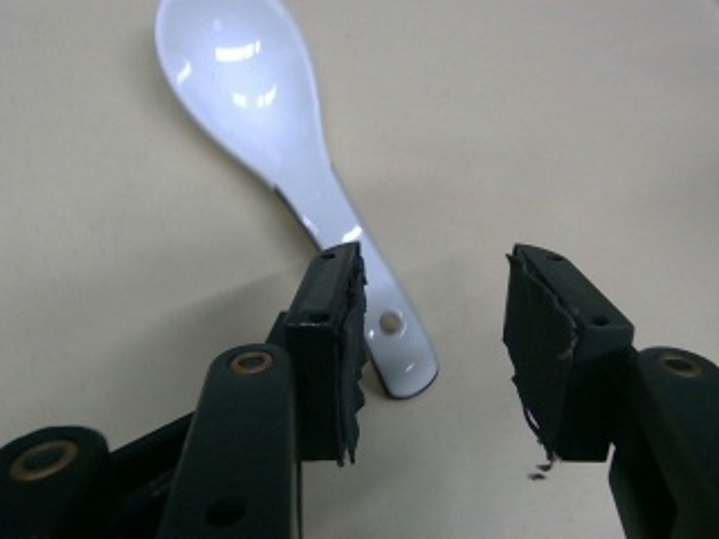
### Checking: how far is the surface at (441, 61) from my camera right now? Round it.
I'd estimate 19 cm.

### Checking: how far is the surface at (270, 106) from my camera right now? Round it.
I'd estimate 15 cm.

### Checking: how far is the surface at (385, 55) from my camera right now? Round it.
I'd estimate 19 cm.

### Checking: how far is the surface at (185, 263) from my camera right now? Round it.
I'd estimate 14 cm.

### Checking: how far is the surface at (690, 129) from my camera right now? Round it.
I'd estimate 21 cm.

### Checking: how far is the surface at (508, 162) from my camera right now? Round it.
I'd estimate 18 cm.

